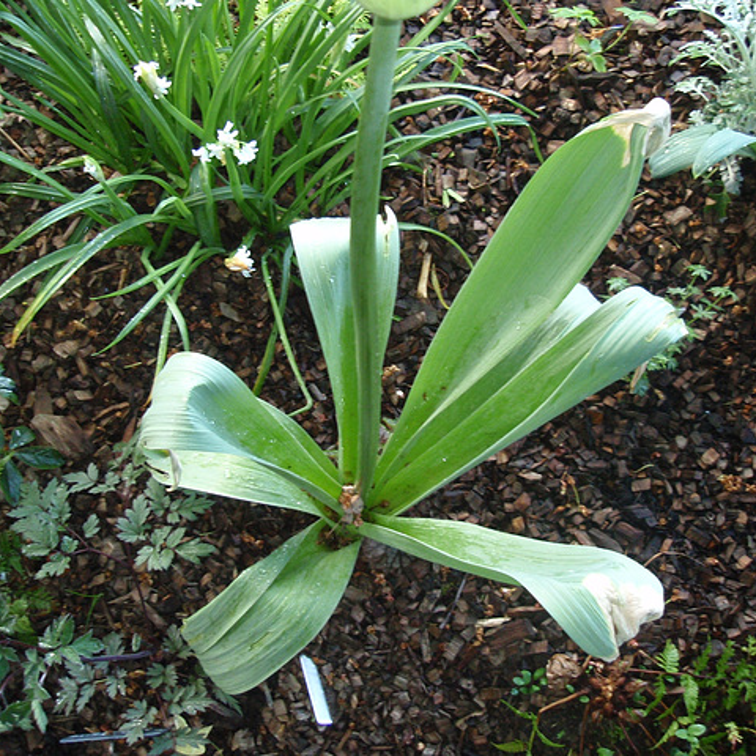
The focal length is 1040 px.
farther from camera: the thick green stem or the broad green leaf at (x=528, y=270)?
broad green leaf
Estimate the true distance between the blue-green leaf at (x=545, y=572) and the small green seedling at (x=2, y=454). [millimeters] No need to be exact. Digits only.
597
The blue-green leaf at (x=545, y=572) or the small green seedling at (x=2, y=454), farther from camera?
small green seedling
Tell me how far into the scene the small white stick sits, measured from the camera. [millimeters] No need to be exact. Digits only.
1115
How far is pixel (x=744, y=463) from me, looking through this camera? [millimeters] No need to be exact. Digits only.
1239
Work out how far the small white stick at (x=315, y=692) is from the thick green stem at (x=369, y=238). [millimeters] No need to be exact. Digits only.
535
